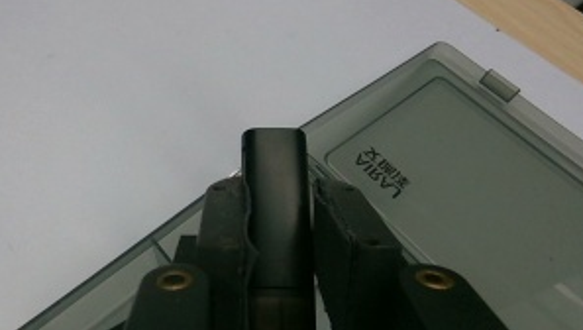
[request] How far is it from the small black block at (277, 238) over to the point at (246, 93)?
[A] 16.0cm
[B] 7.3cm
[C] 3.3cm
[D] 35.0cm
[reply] A
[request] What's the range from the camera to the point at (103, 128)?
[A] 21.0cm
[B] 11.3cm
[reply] A
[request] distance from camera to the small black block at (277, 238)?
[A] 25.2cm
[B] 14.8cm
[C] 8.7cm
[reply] C
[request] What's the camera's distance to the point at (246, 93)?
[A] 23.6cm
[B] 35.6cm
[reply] A
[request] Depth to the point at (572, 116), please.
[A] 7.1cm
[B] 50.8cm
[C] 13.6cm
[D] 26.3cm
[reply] D
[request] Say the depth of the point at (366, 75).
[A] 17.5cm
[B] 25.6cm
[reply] B
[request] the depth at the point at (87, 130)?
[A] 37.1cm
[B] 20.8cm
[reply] B
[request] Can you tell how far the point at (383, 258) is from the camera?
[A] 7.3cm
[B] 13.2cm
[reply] A
